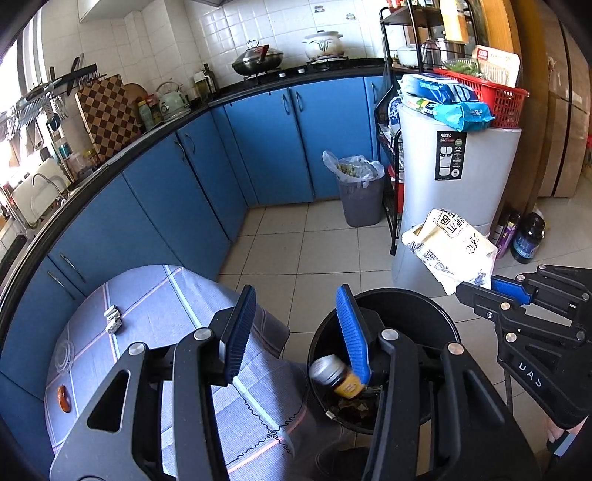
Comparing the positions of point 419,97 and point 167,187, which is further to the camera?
point 167,187

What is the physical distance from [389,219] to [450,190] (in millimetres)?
542

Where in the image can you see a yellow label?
(349, 386)

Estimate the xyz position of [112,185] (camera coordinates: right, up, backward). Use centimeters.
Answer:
(-57.7, 16.5, -53.7)

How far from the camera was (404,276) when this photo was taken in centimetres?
78.8

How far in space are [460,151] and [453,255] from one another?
0.43 m

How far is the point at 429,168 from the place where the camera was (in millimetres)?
475

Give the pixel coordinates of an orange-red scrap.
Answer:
[64, 398]

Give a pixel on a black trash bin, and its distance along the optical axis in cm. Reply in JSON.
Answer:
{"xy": [437, 307], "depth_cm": 27.9}

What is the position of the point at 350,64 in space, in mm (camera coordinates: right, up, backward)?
(326, 1016, -1034)

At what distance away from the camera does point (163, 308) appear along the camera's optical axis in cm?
30.5

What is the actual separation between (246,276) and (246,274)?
0.063 feet

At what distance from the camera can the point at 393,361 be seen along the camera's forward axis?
2.39 inches

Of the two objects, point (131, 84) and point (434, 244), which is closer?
point (434, 244)

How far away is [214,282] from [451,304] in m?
0.90

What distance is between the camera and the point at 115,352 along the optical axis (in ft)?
0.82

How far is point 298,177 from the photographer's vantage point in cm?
130.6

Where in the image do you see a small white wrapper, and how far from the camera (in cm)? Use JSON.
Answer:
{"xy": [113, 320], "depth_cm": 27.6}

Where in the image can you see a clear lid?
(65, 355)

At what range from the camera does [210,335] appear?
74mm

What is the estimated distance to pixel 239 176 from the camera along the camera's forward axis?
135.7 cm

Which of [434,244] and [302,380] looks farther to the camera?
[302,380]

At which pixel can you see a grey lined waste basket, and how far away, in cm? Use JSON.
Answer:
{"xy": [361, 192], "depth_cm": 104.6}
